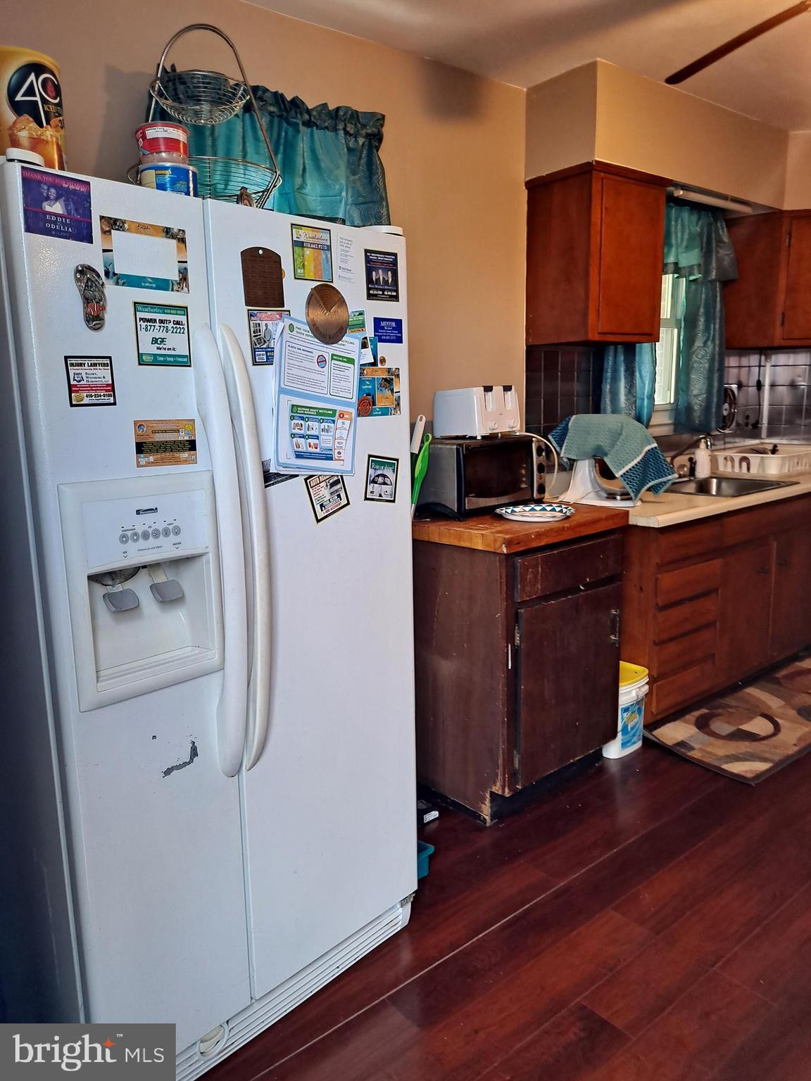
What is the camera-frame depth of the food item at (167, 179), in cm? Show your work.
Opposite edges: (138, 176), (197, 181)
Physical span across the line of sight ≈ 10.4 cm
Apparent span = √((197 - 138)² + (181 - 176)²) = 59 px
Focal length ≈ 780 px
Depth = focal length × physical span / apparent span = 780 × 10.4 / 59 = 137.5 cm
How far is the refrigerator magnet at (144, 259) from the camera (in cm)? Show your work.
Opposite edges: (102, 255), (187, 255)
Physical span across the line of sight ≈ 13.7 cm
Apparent span = 187 - 102 = 85 px
Depth = focal length × physical span / apparent span = 780 × 13.7 / 85 = 125.7 cm
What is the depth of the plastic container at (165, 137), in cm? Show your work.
Opposite edges: (135, 138), (189, 139)
Physical span across the line of sight ≈ 9.4 cm
Apparent span = √((189 - 135)² + (139 - 138)²) = 54 px
Depth = focal length × physical span / apparent span = 780 × 9.4 / 54 = 135.8 cm
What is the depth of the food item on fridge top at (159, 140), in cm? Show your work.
Opposite edges: (135, 137), (188, 138)
Physical span across the line of sight ≈ 9.4 cm
Apparent span = √((188 - 135)² + (138 - 137)²) = 53 px
Depth = focal length × physical span / apparent span = 780 × 9.4 / 53 = 138.3 cm
